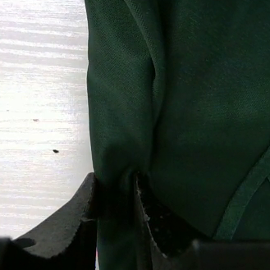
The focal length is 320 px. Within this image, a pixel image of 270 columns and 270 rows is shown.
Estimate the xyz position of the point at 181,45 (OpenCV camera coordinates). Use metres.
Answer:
(0.019, -0.037, 0.135)

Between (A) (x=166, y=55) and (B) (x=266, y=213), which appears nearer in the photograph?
(A) (x=166, y=55)

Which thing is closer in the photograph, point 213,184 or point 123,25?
point 123,25

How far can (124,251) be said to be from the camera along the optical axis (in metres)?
0.156

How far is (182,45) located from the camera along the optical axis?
0.444 ft

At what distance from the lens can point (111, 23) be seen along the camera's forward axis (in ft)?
0.430

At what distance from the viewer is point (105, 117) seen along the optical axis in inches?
5.54

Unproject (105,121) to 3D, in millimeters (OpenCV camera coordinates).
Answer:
(-13, -6, 141)

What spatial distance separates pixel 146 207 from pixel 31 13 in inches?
3.74

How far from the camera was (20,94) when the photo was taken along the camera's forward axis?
143mm

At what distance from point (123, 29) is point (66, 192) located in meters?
0.080

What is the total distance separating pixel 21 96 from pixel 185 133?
7.6cm

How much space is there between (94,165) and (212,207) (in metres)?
0.062

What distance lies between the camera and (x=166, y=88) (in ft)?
0.461

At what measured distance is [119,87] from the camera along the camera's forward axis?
13.7 cm

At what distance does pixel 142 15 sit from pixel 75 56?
0.112ft

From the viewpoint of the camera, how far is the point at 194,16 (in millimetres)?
132

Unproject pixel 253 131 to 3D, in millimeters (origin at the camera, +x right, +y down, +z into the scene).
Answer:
(53, -1, 147)

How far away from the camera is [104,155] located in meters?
0.142

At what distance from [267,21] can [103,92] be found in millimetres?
75
